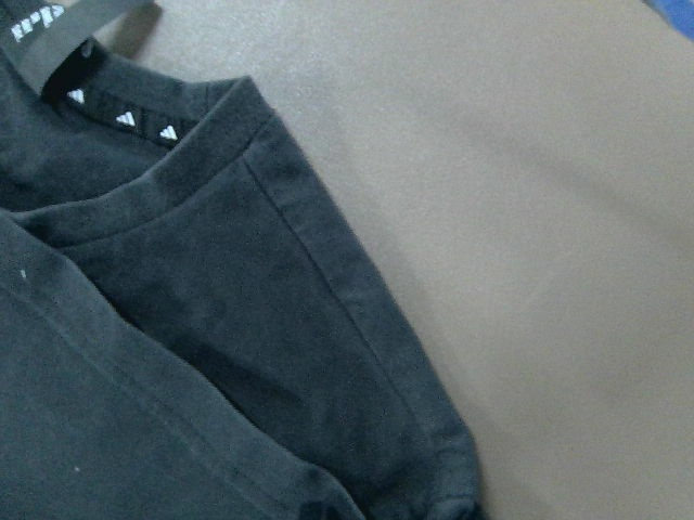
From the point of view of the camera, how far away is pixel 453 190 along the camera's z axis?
162mm

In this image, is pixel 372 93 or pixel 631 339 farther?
pixel 372 93

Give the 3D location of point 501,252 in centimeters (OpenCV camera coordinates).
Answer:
(4.8, -0.2, 15.7)

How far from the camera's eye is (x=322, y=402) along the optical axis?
0.522 ft

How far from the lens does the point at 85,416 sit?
17.0cm

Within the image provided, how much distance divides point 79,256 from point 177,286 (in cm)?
3.9

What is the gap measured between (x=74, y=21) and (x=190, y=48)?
42 mm

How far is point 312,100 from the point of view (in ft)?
0.566

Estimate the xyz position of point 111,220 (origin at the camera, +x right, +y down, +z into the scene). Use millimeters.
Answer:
(-83, -13, 176)

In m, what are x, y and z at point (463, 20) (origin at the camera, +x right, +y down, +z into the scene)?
(0.038, -0.079, 0.167)

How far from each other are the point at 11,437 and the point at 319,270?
123 millimetres

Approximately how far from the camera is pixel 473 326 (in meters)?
0.156

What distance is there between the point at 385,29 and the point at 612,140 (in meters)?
0.082

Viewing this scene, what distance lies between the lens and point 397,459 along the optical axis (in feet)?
0.505

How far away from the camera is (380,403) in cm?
15.6

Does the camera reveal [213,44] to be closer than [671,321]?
No

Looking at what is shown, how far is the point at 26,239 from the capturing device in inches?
6.91

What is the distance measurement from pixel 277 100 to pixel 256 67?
0.015 metres

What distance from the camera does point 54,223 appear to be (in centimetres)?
17.7

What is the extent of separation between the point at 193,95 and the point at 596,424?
0.553ft

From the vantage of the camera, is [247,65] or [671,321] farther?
[247,65]
